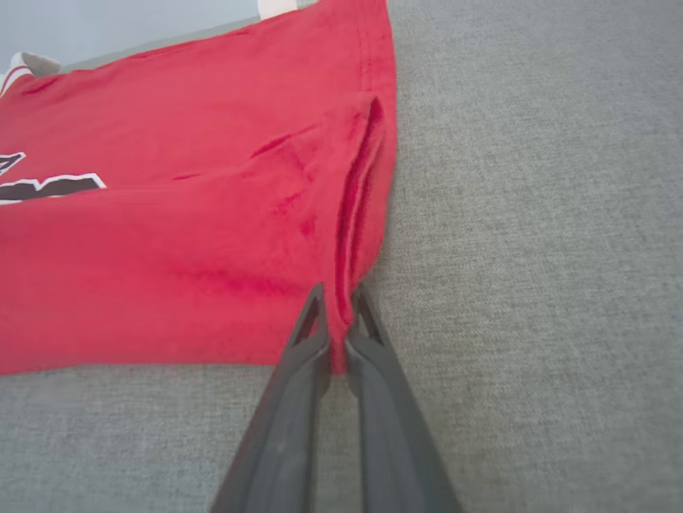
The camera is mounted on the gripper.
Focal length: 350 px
Judge whether the spot at x=666, y=351 lies more than 0.05 m away from the camera.

yes

distance from camera to the spot at x=444, y=394? A rough figure will do. Tell me briefly.

The spot at x=444, y=394 appears at a camera distance of 0.10 m.

If I'm looking through this camera, how far away is the spot at x=405, y=156? A rough figure will do. Tell me briefly.

The distance between the lens and the spot at x=405, y=156 is 0.15 m.

Determine whether the spot at x=203, y=83 is positioned at a distance of less than 0.3 m from the camera.

yes

Need depth of the spot at x=391, y=38 from the camera. A rough figure will do. Tell me briefly.

In camera coordinates, the spot at x=391, y=38 has a depth of 0.22 m.

Let me know the depth of the spot at x=269, y=61. A rough figure will do. Tell me briefly.

The spot at x=269, y=61 sits 0.22 m from the camera.

